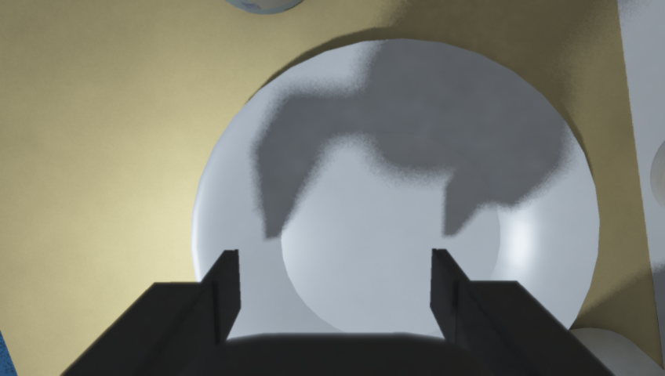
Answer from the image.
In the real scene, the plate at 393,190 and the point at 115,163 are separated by 5.0 inches, point to point.
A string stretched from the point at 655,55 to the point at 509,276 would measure 4.4 inches.
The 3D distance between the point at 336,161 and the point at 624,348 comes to 6.1 inches.
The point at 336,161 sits 8.0 inches from the camera.
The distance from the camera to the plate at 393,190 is 8.1 inches.
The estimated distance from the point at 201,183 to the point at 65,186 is 2.7 inches.
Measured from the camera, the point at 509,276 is 8.3 inches away.
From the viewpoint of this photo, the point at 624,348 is 8.2 inches away.
